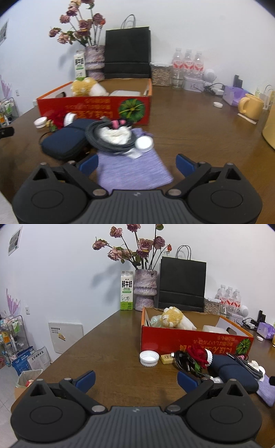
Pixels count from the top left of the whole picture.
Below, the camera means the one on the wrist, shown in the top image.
Which has more distance from the camera: the purple cloth @ (x=131, y=169) or pixel (x=138, y=134)?
Pixel (x=138, y=134) is more distant.
Tell me the distance from the viewpoint to the jar @ (x=161, y=74). Answer in centimeters.
Somewhere near 63.6 cm.
Can you tell how far the red cardboard box @ (x=96, y=108) is from the camera? Answer in centimeters.
Depth: 28.7 cm.
I want to know how far the white cap @ (x=144, y=144) is from the camera. Answer in centimeters.
That's 21.8 cm.
From the camera's point of view, is pixel (x=44, y=102) or the navy pouch @ (x=67, y=141) farther away?
Pixel (x=44, y=102) is further.
